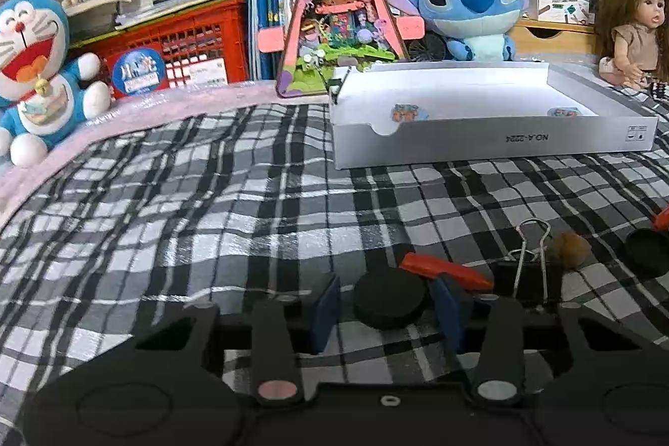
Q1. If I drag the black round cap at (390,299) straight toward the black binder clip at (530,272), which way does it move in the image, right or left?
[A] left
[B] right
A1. B

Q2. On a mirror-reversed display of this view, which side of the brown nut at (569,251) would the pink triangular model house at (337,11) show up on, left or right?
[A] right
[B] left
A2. A

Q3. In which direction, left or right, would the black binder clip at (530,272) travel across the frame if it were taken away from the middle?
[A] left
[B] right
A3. B

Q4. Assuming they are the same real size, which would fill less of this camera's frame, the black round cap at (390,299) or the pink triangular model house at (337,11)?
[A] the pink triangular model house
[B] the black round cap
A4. A

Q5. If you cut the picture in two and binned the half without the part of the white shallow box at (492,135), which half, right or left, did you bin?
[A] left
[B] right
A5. A

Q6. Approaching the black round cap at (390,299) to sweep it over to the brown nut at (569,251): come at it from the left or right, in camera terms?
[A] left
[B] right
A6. A

